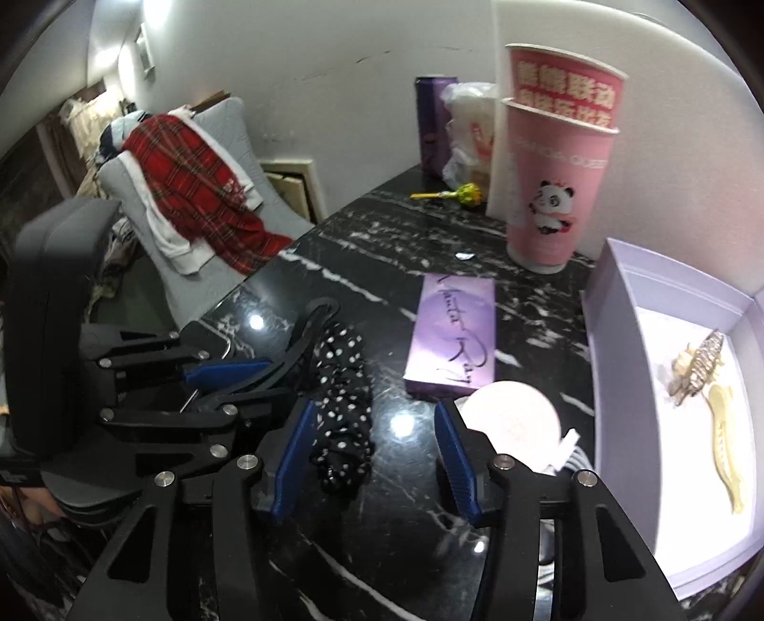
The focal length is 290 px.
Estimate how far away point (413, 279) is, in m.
0.231
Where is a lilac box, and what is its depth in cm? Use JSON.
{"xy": [454, 328], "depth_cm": 17.5}
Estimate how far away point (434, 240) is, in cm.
26.2
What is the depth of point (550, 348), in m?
0.174
